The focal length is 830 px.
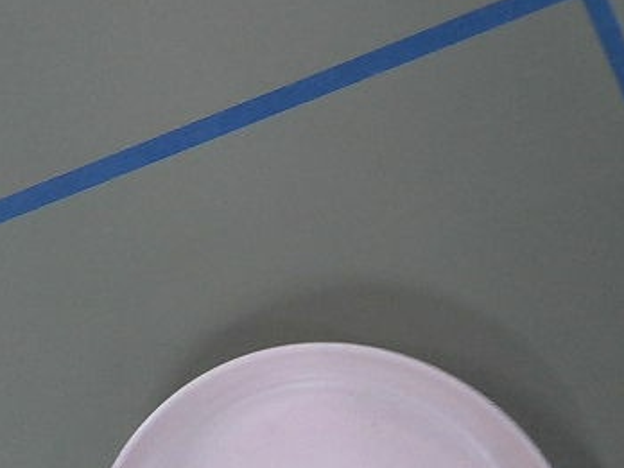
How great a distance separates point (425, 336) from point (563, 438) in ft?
0.229

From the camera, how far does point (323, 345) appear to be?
13.03 inches

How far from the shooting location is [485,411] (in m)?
0.329

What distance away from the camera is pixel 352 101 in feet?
1.158

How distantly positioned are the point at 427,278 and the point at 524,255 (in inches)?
1.62

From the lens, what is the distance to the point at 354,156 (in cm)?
35.4

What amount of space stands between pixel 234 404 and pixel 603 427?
153 millimetres

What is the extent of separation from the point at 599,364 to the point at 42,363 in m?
0.237

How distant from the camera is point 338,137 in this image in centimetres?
35.4

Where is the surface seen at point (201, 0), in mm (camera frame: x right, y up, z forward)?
(-48, 101, 356)

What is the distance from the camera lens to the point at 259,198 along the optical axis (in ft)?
1.169

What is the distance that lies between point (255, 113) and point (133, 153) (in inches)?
2.20

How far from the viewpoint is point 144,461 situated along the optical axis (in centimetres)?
34.1

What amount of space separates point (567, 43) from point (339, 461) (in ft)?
0.652

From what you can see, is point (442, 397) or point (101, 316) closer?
point (442, 397)

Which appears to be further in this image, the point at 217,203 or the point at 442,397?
the point at 217,203

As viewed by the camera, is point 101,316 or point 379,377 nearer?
point 379,377

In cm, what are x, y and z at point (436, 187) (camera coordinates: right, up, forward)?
(5.3, 2.0, 35.3)

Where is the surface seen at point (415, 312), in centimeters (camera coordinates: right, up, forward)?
(4.3, -3.3, 35.4)

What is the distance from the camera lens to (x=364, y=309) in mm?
355

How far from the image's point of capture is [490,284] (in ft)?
1.156
